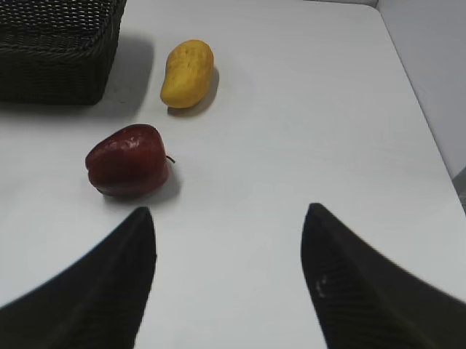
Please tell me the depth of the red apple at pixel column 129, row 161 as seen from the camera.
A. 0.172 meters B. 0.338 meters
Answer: B.
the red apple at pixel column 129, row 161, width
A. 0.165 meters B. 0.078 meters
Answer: B.
